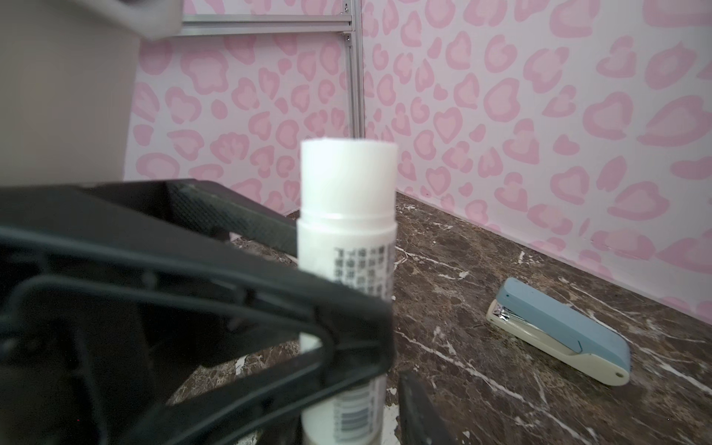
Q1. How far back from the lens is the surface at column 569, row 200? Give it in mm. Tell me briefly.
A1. Depth: 461 mm.

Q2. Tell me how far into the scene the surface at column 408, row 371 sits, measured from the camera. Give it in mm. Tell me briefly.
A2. Looks like 330 mm.

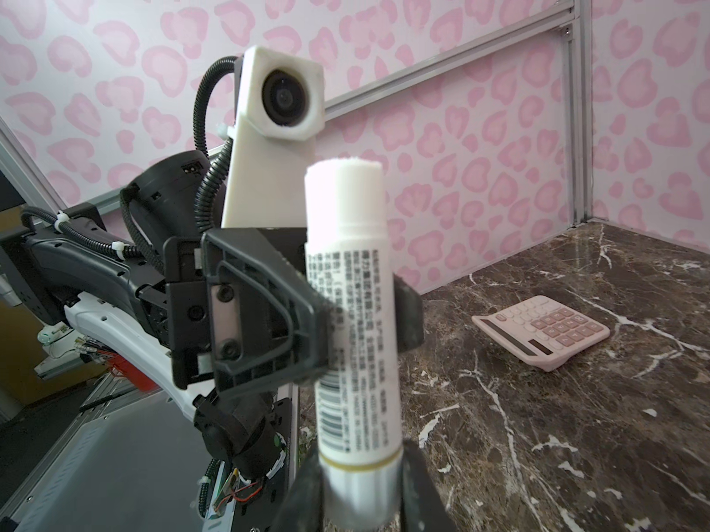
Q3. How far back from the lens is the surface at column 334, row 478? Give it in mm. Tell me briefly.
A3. Depth: 76 mm.

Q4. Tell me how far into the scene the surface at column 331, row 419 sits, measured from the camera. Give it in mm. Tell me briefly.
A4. Looks like 78 mm.

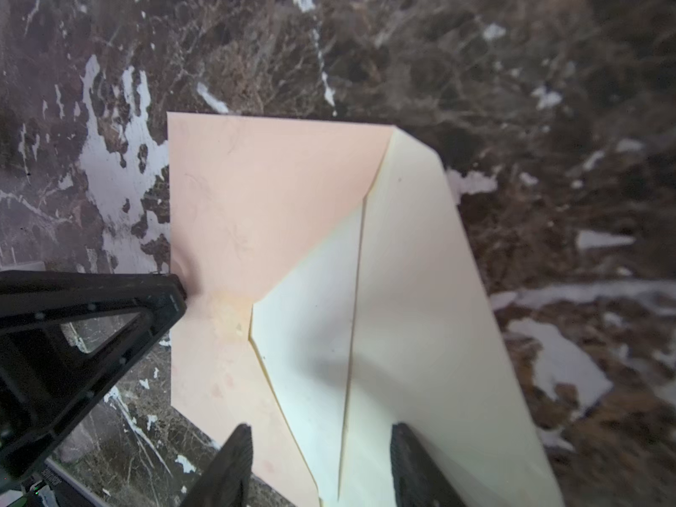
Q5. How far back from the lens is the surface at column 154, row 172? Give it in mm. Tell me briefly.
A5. Depth: 145 mm.

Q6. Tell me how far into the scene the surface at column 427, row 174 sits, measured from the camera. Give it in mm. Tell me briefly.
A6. Looks like 87 mm.

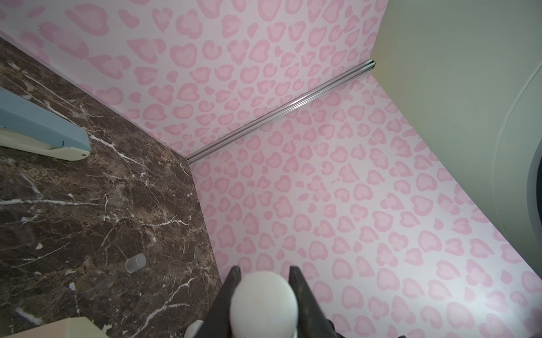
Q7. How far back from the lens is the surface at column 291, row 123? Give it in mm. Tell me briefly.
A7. Depth: 886 mm.

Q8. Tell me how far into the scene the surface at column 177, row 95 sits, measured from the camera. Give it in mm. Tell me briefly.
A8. Looks like 613 mm.

